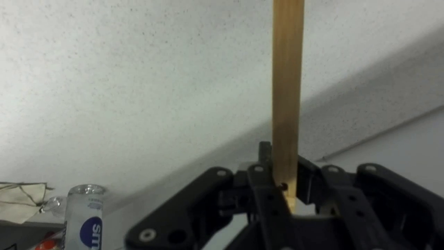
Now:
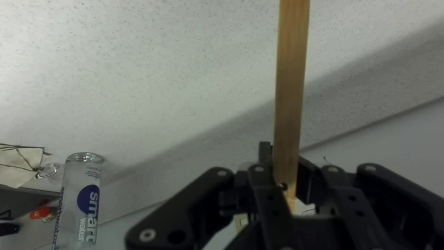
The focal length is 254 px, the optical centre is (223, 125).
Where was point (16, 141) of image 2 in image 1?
[19, 179]
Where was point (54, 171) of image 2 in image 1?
[57, 204]
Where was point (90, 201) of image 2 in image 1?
[93, 234]
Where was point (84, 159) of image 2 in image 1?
[86, 191]
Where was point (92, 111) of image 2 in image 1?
[90, 146]
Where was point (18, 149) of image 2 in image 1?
[21, 186]
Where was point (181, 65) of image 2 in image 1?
[173, 98]
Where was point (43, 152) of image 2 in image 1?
[46, 188]
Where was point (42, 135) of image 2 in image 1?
[44, 171]
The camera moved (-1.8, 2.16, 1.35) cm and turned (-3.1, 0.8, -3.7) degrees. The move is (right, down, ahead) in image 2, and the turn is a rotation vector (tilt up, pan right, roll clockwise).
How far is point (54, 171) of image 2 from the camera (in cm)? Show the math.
In image 1: (57, 204)
Lens distortion: small
Without the rotation = (57, 204) rotated by (3.1, -0.8, 3.7) degrees = (50, 179)
Shift in y = 179 − 171 = 8 px, too small to triangulate
Estimated depth ≈ 58.2 cm
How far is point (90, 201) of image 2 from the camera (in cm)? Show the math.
In image 1: (93, 234)
Lens distortion: small
Without the rotation = (93, 234) rotated by (3.1, -0.8, 3.7) degrees = (85, 210)
Shift in y = 210 − 201 = 9 px, too small to triangulate
Estimated depth ≈ 51.2 cm
